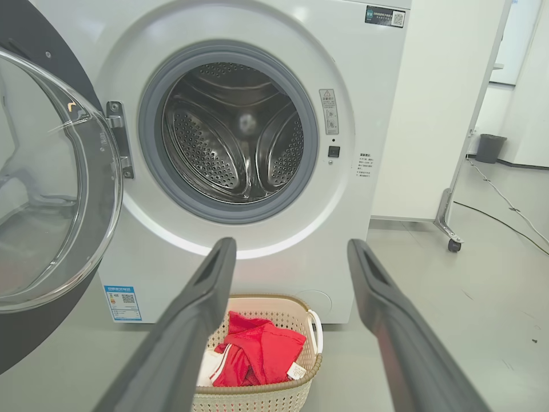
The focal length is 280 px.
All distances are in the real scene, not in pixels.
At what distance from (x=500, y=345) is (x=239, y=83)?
3.002 feet

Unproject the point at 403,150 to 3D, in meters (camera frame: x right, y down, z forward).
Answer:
(0.560, -0.243, 1.176)

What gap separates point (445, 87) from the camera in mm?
1072

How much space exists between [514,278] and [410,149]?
646mm

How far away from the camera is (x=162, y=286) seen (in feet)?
2.13

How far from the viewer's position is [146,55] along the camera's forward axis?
48.6cm

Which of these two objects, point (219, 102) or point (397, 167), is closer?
point (219, 102)

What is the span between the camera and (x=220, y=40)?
486 millimetres

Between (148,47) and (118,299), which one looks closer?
(148,47)

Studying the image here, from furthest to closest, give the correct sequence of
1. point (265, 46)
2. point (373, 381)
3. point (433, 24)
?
point (433, 24), point (373, 381), point (265, 46)

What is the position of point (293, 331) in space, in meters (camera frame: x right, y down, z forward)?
(0.041, 0.264, 0.570)

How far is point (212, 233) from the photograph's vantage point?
2.007 ft

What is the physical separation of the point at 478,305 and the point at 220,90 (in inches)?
37.83

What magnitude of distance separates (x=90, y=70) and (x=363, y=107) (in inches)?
18.33

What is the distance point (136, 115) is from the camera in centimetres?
52.6

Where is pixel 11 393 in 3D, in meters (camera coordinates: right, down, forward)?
(-0.431, 0.305, 0.443)

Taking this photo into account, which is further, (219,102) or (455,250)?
(455,250)

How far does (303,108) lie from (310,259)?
0.33 m

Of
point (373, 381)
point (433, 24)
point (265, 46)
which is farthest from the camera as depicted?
point (433, 24)

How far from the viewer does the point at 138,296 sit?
66.3 cm

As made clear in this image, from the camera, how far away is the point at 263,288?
2.182ft

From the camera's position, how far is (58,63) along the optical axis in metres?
0.36

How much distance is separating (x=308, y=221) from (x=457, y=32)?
3.303 feet
